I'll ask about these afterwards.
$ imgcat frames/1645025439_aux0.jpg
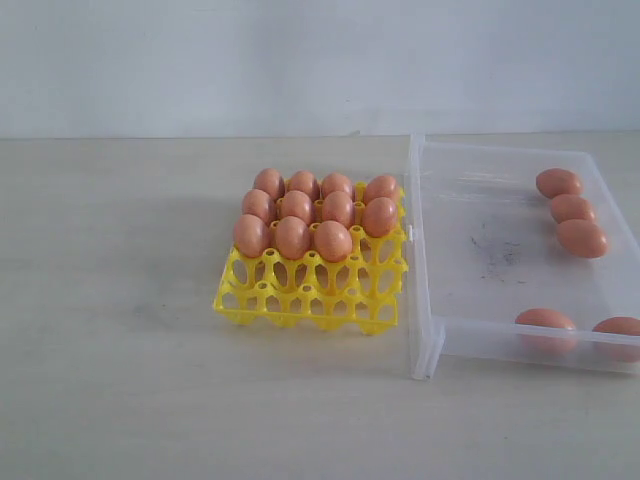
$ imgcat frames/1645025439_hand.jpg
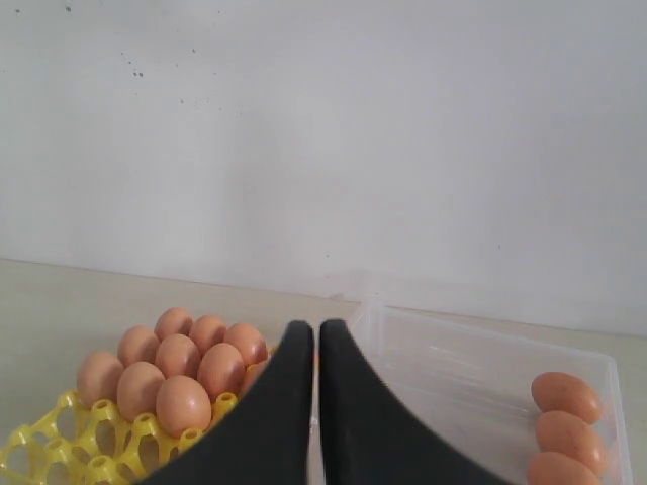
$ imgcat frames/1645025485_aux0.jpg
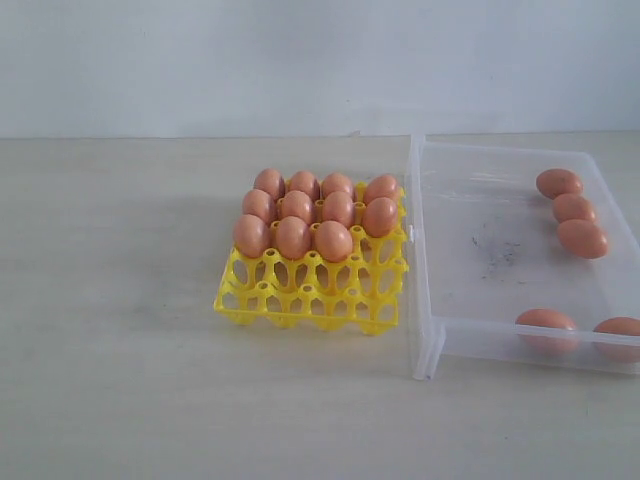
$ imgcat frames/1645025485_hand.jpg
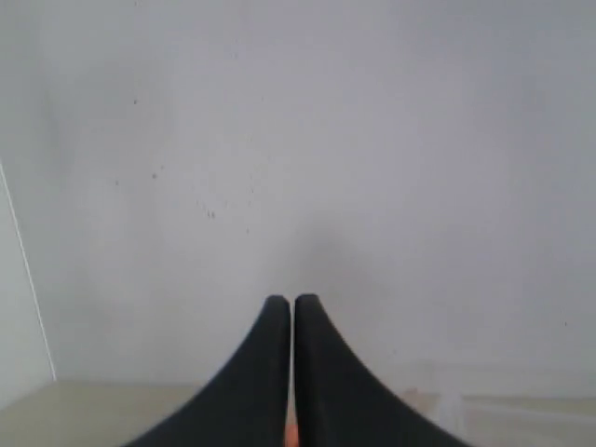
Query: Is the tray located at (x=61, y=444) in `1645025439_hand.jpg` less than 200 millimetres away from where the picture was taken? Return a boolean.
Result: False
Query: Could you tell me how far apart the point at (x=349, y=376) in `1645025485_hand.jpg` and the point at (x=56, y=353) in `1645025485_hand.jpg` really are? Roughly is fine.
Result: Measured point to point, the point at (x=349, y=376) in `1645025485_hand.jpg` and the point at (x=56, y=353) in `1645025485_hand.jpg` are 1125 millimetres apart.
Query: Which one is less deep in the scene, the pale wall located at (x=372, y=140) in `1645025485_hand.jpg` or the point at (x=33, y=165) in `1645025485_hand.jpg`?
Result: Comparing the pale wall located at (x=372, y=140) in `1645025485_hand.jpg` and the point at (x=33, y=165) in `1645025485_hand.jpg`, the smaller distance from the camera belongs to the pale wall located at (x=372, y=140) in `1645025485_hand.jpg`.
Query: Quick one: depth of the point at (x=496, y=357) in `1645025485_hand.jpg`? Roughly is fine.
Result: The point at (x=496, y=357) in `1645025485_hand.jpg` sits 638 millimetres from the camera.
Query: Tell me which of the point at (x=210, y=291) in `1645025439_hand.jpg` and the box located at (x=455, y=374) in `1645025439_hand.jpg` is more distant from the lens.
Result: When the point at (x=210, y=291) in `1645025439_hand.jpg` and the box located at (x=455, y=374) in `1645025439_hand.jpg` are compared by camera distance, the farther is the point at (x=210, y=291) in `1645025439_hand.jpg`.
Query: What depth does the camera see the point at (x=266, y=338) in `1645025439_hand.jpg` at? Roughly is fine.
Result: The point at (x=266, y=338) in `1645025439_hand.jpg` lies at roughly 642 millimetres from the camera.
